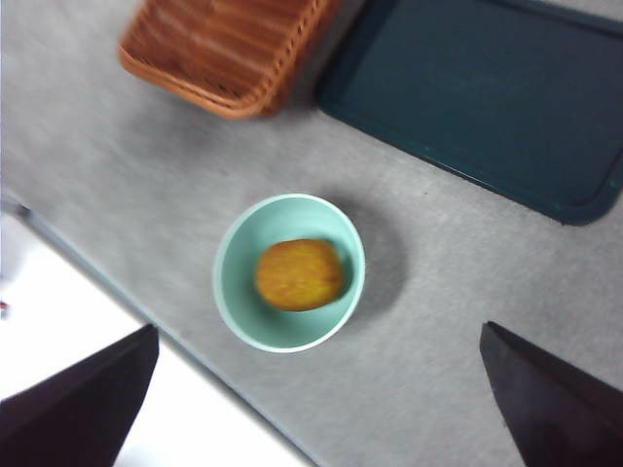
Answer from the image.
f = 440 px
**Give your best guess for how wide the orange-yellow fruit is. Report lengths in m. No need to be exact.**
0.07

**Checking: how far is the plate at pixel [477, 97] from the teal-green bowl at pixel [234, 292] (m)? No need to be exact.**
0.26

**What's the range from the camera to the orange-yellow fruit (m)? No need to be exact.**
0.34

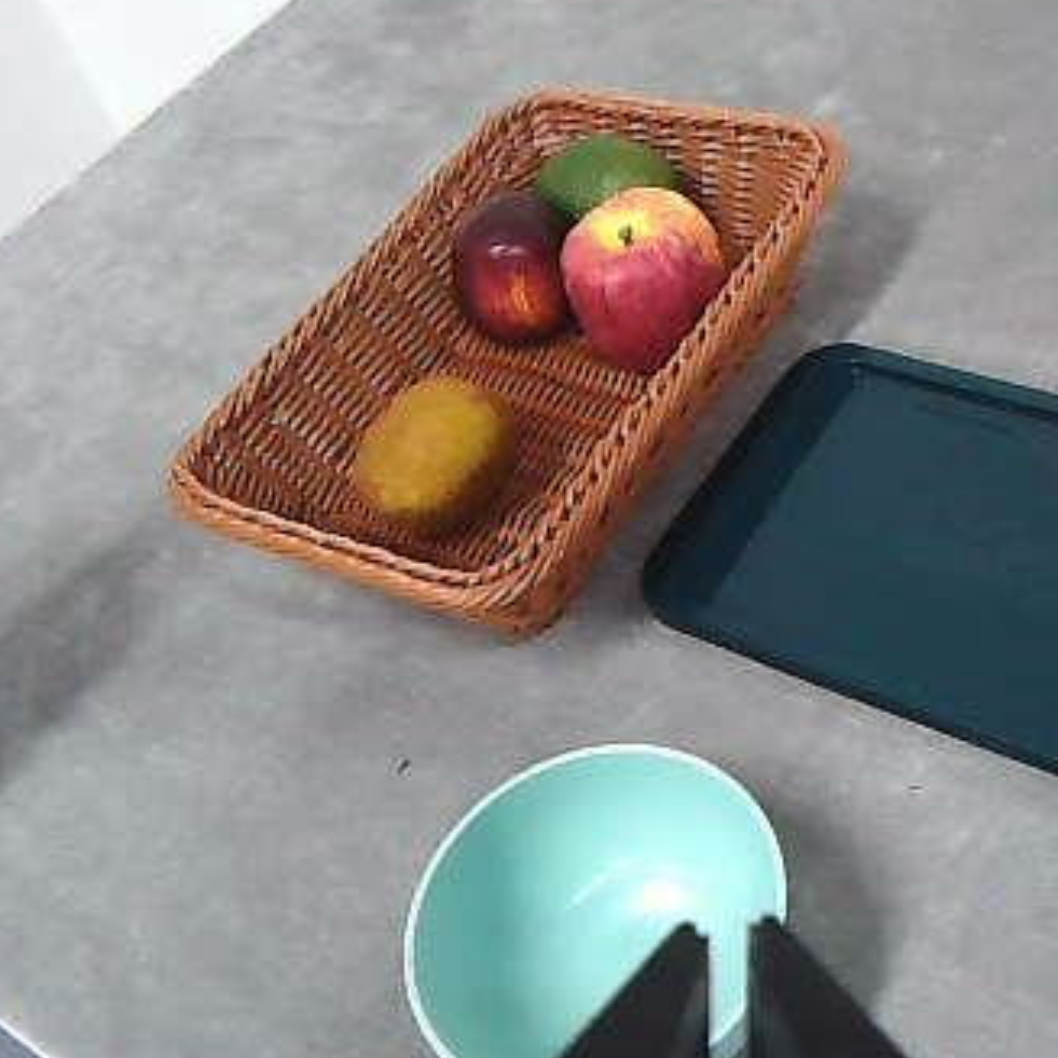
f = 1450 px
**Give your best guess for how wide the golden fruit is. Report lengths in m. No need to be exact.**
0.07

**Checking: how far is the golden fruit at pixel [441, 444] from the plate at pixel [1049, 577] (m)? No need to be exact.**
0.25

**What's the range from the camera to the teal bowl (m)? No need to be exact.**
0.49

